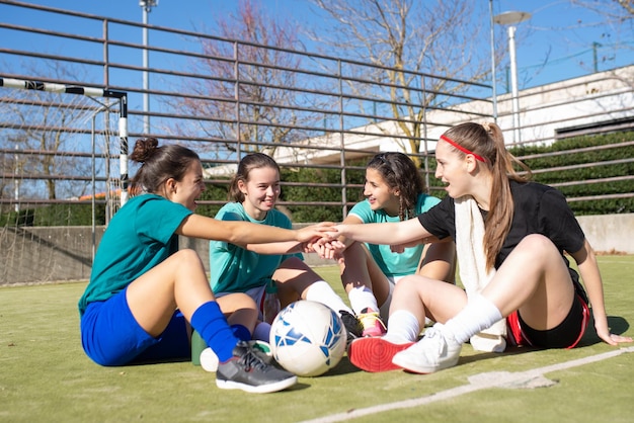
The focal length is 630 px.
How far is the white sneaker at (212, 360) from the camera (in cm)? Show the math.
Edges: (199, 361), (271, 350)
Actual span across the view ~ 32.1 cm
Apparent span = sqrt((271 - 199)**2 + (361 - 350)**2) = 73 px
Distance from the camera = focal length * actual span / apparent span = 630 * 32.1 / 73 = 277.0 cm
